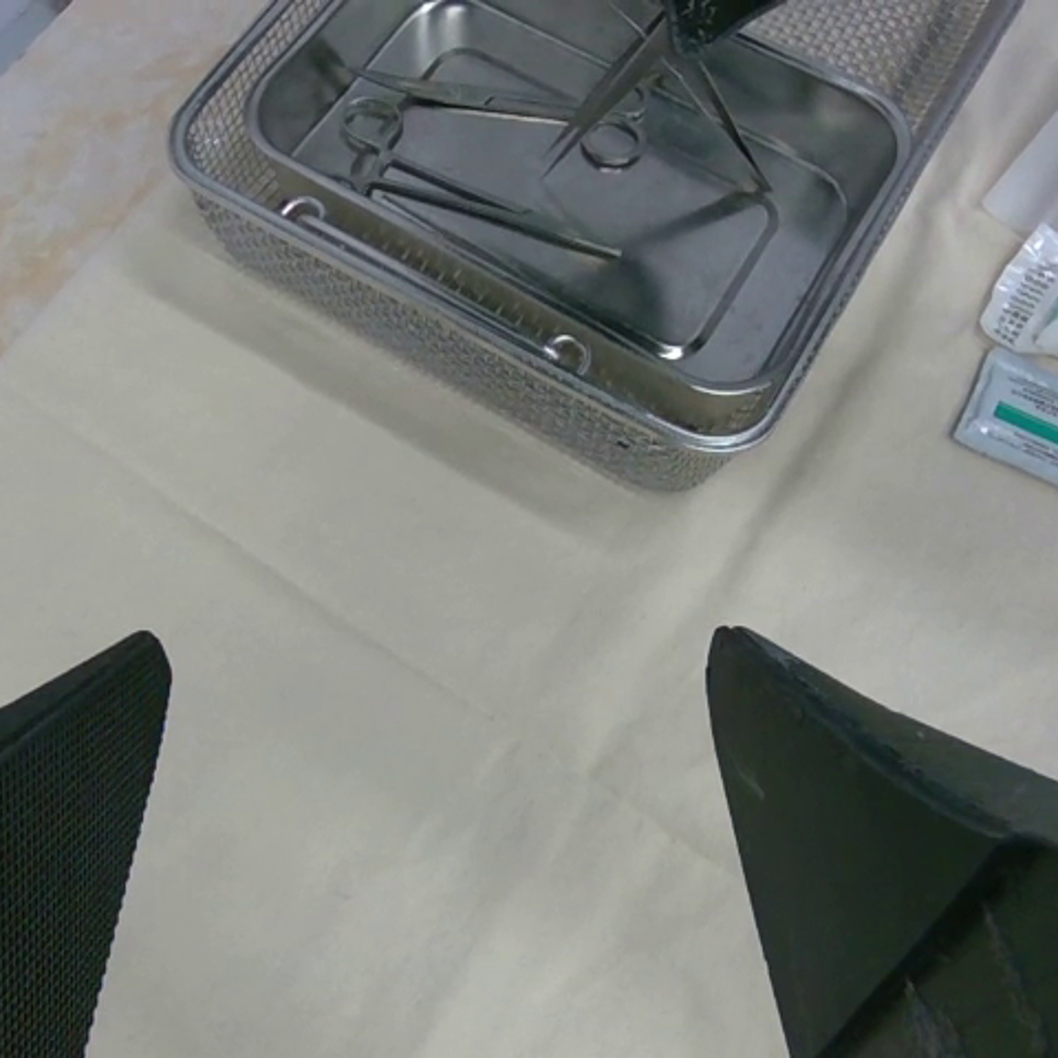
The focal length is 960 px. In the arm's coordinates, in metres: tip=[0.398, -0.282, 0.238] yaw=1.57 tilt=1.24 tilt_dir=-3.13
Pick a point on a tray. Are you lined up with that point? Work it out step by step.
Tray: pixel (631, 395)
Going straight down, the gripper lands at: (465, 790)
Gap right in the picture ≈ 0.061 m
Gap up in the picture ≈ 0.127 m
Picture right, in the arm's axes = (cos(yaw), sin(yaw)) = (cos(1.57), sin(1.57)) = (0.001, 1.000)
Picture up, in the arm's axes = (-sin(yaw), cos(yaw)) = (-1.000, 0.001)
Move = gap right × picture right + gap up × picture up = 0.061 × (0.001, 1.000) + 0.127 × (-1.000, 0.001) = (-0.127, 0.061) m
New position = tip + move = (0.398, -0.282) + (-0.127, 0.061) = (0.271, -0.221) m
Length of the move = √((-0.127)² + 0.061²) = 0.141 m
Lined up (within 0.02 m)? 0.141 ≥ 0.02, so no
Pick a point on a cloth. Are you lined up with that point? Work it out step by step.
Cloth: pixel (437, 880)
Going straight down, the gripper lands at: (465, 790)
Gap right in the picture ≈ -0.010 m
Gap up in the picture ≈ -0.031 m
Picture right, in the arm's axes = (cos(yaw), sin(yaw)) = (cos(1.57), sin(1.57)) = (0.001, 1.000)
Picture up, in the arm's axes = (-sin(yaw), cos(yaw)) = (-1.000, 0.001)
Move = gap right × picture right + gap up × picture up = -0.010 × (0.001, 1.000) + (-0.031) × (-1.000, 0.001) = (0.031, -0.010) m
New position = tip + move = (0.398, -0.282) + (0.031, -0.010) = (0.429, -0.292) m
Length of the move = √(0.031² + (-0.010)²) = 0.033 m
Lined up (within 0.02 m)? 0.033 ≥ 0.02, so no
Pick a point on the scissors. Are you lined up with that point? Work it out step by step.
Scissors: pixel (371, 115)
Going straight down, the gripper lands at: (465, 790)
Gap right in the picture ≈ -0.039 m
Gap up in the picture ≈ 0.297 m
Picture right, in the arm's axes = (cos(yaw), sin(yaw)) = (cos(1.57), sin(1.57)) = (0.001, 1.000)
Picture up, in the arm's axes = (-sin(yaw), cos(yaw)) = (-1.000, 0.001)
Move = gap right × picture right + gap up × picture up = -0.039 × (0.001, 1.000) + 0.297 × (-1.000, 0.001) = (-0.297, -0.039) m
New position = tip + move = (0.398, -0.282) + (-0.297, -0.039) = (0.101, -0.321) m
Length of the move = √((-0.297)² + (-0.039)²) = 0.300 m
Lined up (within 0.02 m)? 0.300 ≥ 0.02, so no
